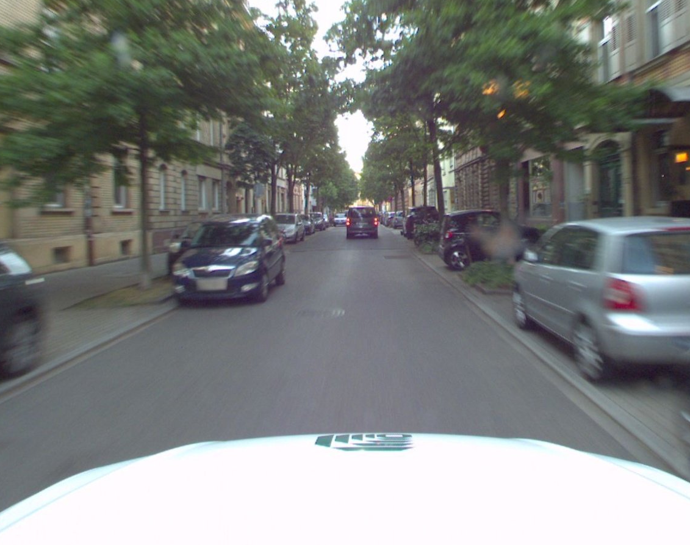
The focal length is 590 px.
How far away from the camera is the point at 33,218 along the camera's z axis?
1499 cm

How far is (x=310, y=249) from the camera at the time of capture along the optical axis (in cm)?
2655

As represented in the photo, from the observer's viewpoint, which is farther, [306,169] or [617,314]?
[306,169]

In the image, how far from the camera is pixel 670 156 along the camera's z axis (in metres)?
12.5

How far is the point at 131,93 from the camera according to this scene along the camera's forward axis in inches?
395

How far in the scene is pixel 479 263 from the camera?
12889mm

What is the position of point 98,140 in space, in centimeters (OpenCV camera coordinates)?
(-416, -223, 990)

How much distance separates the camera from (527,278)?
7.20 metres

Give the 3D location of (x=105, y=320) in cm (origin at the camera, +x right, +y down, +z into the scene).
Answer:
(-372, 70, 943)

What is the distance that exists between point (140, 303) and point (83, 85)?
153 inches

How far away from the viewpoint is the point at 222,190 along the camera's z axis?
3432 centimetres

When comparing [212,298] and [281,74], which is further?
[281,74]

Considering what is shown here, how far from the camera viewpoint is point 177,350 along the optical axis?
7232 mm

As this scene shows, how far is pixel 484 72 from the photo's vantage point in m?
9.20

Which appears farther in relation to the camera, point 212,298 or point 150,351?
point 212,298

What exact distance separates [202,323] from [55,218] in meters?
9.28

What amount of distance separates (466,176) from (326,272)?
23.6m

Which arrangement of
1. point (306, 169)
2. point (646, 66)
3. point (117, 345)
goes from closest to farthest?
1. point (117, 345)
2. point (646, 66)
3. point (306, 169)

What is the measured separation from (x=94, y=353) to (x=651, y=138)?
12720 mm

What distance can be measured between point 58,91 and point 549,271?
801cm

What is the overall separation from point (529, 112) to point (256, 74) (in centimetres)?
538

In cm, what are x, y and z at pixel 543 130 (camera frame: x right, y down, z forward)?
(386, -272, 1115)

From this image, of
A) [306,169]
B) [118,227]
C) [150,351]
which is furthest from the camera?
[306,169]
